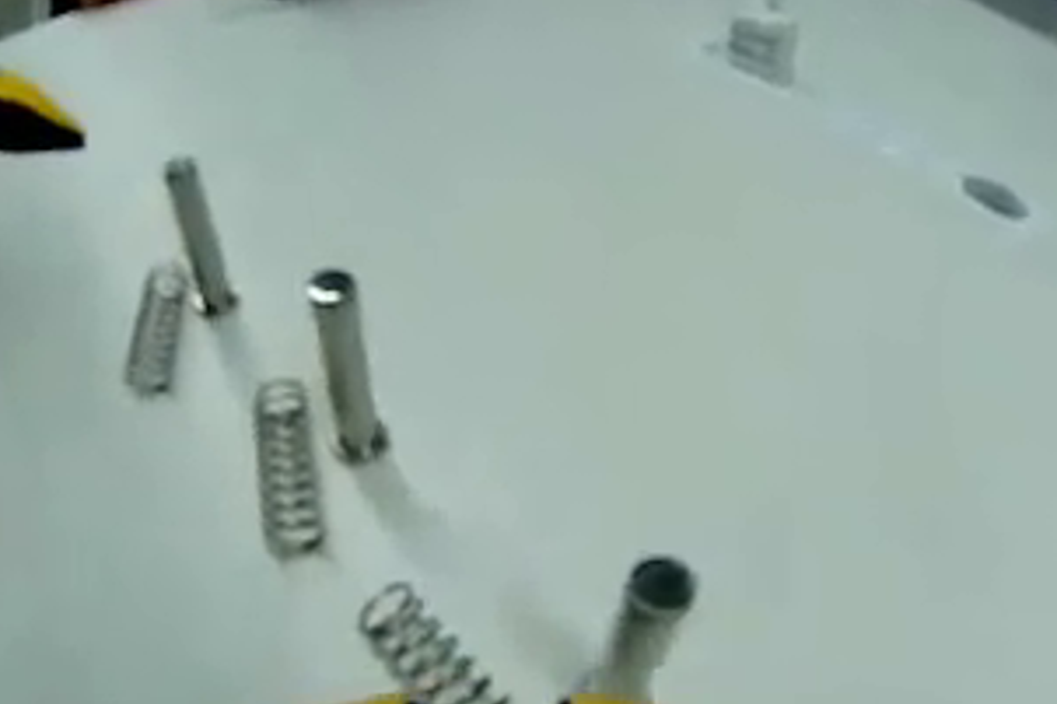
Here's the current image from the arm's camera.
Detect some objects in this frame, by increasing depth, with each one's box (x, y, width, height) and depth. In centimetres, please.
- metal cylinder: [588, 557, 108, 147]; 11.0 cm
- metal spring: [252, 378, 74, 179]; 18.6 cm
- metal cylinder: [308, 270, 80, 192]; 19.5 cm
- metal spring: [126, 263, 63, 133]; 22.8 cm
- metal cylinder: [164, 158, 74, 157]; 24.1 cm

